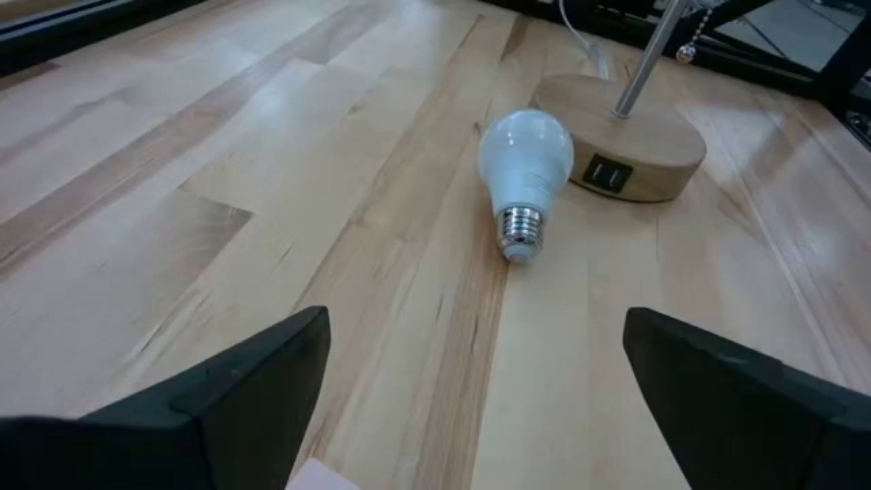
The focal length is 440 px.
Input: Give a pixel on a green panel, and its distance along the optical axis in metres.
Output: This photo doesn't show any green panel.
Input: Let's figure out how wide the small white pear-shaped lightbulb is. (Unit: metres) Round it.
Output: About 0.04 meters.
